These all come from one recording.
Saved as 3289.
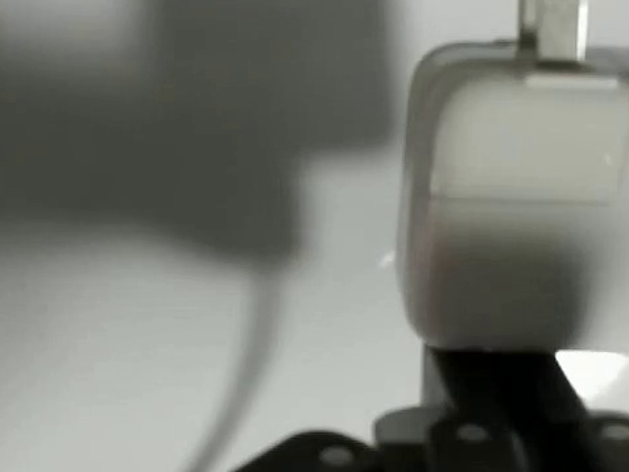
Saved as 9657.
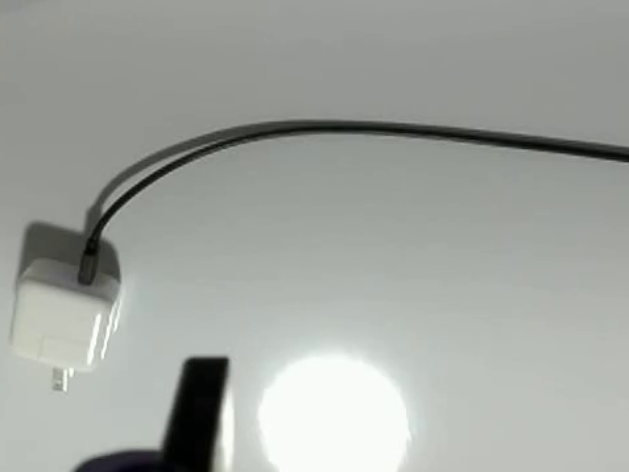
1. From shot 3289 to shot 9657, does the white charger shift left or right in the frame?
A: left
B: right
A
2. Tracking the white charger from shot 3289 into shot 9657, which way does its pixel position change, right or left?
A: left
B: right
A
